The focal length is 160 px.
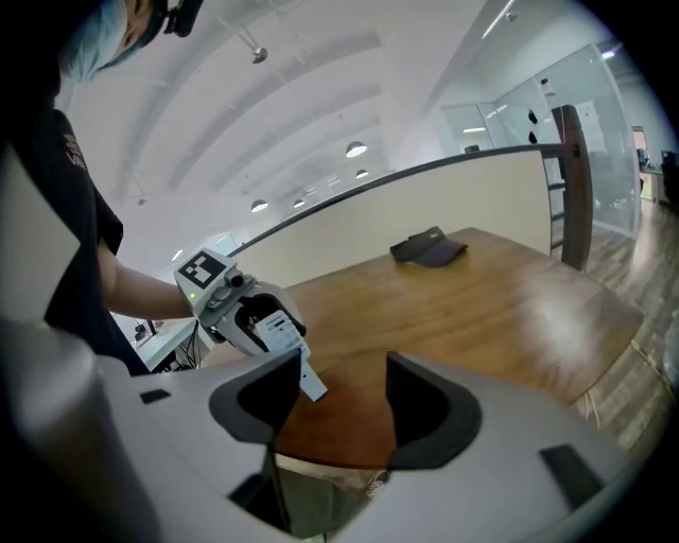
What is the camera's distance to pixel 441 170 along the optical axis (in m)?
0.471

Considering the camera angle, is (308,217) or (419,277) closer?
(419,277)

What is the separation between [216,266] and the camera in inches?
7.90

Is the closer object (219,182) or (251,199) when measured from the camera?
(219,182)

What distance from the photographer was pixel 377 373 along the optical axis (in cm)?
19.3

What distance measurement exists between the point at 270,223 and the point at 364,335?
6.483 meters

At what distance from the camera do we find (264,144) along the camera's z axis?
317.0cm

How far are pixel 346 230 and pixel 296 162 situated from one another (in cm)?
496.8

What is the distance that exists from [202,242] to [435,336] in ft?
18.885

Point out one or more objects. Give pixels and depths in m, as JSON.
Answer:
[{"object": "fan", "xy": [277, 333], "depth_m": 0.171}]

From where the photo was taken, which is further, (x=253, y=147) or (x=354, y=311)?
(x=253, y=147)

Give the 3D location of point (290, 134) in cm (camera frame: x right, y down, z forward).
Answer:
(-131.0, -347.3, 319.8)

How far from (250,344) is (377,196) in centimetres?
57.8

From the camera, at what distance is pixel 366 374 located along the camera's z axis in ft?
0.647

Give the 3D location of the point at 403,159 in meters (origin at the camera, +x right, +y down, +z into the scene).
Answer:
(1.519, -2.765, 3.331)

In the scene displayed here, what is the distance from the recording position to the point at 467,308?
221mm

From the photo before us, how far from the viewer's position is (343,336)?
0.953ft

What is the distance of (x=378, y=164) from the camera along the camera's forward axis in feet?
15.213
